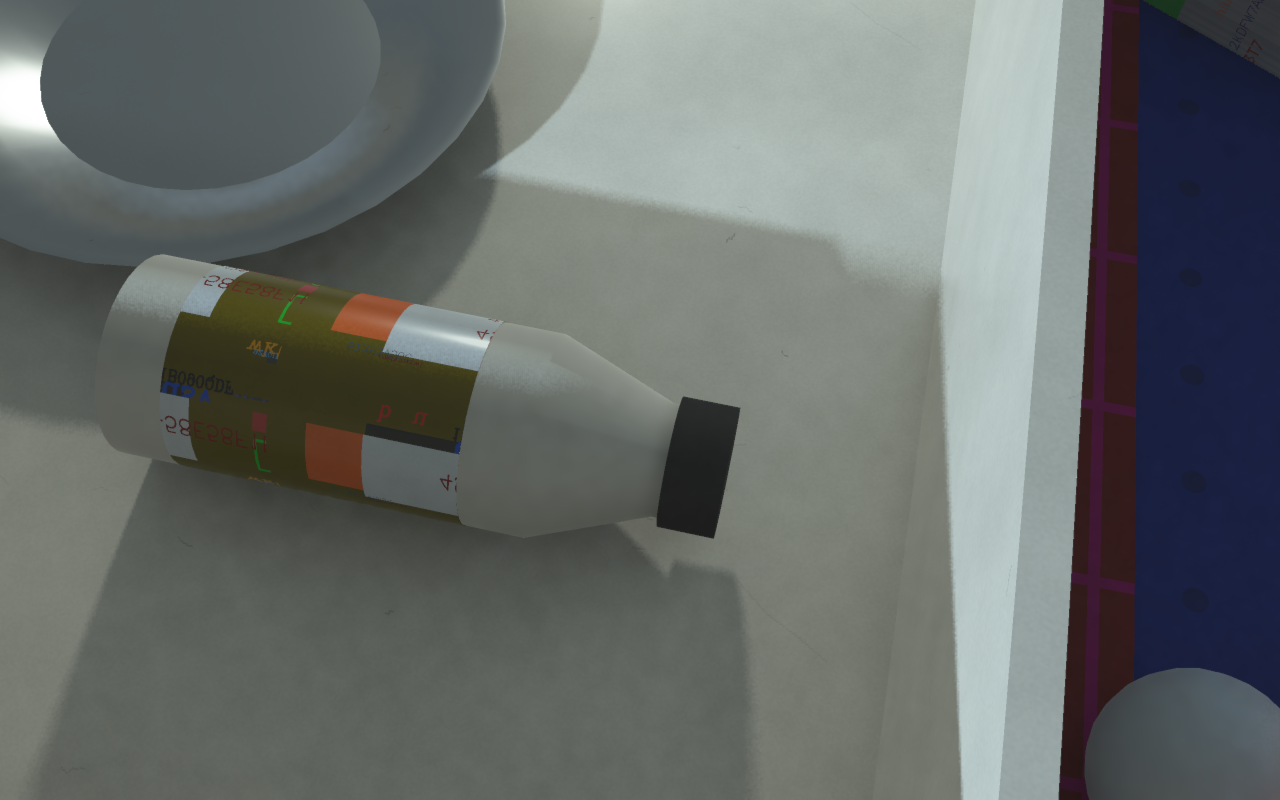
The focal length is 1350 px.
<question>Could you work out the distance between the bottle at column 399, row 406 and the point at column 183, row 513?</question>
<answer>Roughly 2.8 in</answer>
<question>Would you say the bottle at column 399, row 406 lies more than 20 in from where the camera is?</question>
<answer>No</answer>
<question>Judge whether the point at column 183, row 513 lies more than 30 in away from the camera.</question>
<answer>No</answer>
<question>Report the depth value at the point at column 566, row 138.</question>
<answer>Roughly 15.1 in</answer>
